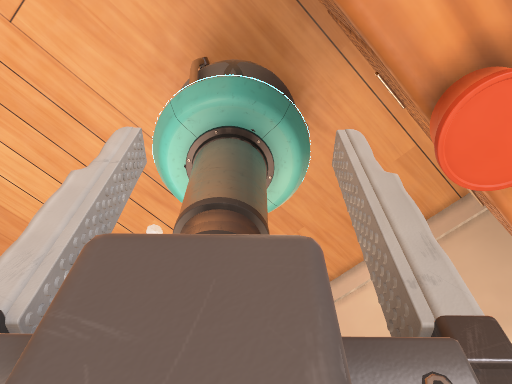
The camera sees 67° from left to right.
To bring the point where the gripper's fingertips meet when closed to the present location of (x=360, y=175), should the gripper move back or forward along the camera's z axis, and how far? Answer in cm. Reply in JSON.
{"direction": "back", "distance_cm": 3.8}

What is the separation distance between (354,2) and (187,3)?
81.1 cm

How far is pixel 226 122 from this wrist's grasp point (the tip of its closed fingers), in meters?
0.65

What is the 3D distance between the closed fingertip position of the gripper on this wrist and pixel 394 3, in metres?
0.27

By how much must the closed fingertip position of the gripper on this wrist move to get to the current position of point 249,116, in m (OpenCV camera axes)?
(-0.006, -0.134, 0.625)

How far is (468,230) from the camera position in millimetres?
1278

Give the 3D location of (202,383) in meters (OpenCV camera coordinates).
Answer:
(-0.005, 0.016, 0.033)

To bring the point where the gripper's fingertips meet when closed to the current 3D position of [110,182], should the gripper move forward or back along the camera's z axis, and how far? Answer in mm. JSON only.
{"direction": "back", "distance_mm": 40}

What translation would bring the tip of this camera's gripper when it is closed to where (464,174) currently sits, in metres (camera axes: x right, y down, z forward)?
(0.217, 0.002, 0.224)

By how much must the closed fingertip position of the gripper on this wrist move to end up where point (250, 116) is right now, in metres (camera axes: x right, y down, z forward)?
(-0.004, -0.134, 0.625)

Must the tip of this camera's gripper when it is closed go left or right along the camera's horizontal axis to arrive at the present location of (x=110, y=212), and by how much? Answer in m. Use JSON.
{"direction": "left", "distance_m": 0.041}

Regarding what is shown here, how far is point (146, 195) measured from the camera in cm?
136.9

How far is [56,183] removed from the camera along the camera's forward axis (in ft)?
4.41

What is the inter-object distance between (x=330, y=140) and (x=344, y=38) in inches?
12.27

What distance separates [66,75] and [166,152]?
0.54 meters

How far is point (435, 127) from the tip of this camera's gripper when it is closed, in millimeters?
295

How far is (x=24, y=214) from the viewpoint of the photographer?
141.4cm

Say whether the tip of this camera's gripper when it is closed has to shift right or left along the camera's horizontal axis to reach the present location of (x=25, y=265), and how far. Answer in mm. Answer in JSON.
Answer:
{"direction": "left", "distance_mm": 46}

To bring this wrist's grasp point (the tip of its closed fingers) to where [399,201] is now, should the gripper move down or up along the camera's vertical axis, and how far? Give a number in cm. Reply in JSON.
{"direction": "down", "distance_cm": 2.3}

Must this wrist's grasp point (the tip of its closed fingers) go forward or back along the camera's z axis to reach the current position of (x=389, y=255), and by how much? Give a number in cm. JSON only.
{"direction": "back", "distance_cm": 7.0}
